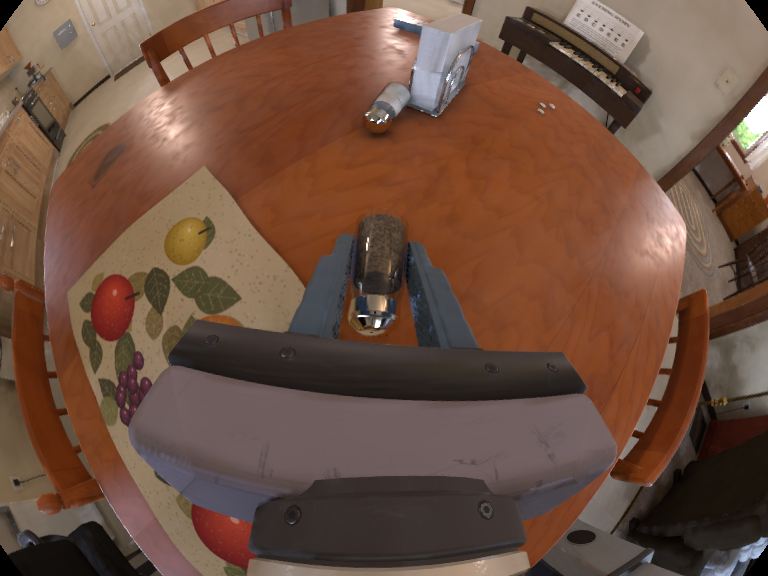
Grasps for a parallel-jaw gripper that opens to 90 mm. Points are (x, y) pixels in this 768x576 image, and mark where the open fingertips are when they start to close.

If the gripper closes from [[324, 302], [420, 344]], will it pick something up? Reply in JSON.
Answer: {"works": true}

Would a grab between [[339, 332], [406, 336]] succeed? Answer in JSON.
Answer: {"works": true}

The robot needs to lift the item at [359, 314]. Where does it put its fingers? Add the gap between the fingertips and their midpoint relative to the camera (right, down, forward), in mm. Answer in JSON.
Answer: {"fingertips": [[372, 355], [374, 292]], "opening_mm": 44, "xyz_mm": [-7, 24, 188]}

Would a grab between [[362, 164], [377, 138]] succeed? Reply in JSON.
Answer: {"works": false, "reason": "misses"}

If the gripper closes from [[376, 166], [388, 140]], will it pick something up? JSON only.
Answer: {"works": false, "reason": "misses"}

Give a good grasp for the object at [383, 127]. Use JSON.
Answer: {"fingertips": [[353, 122], [400, 131]]}

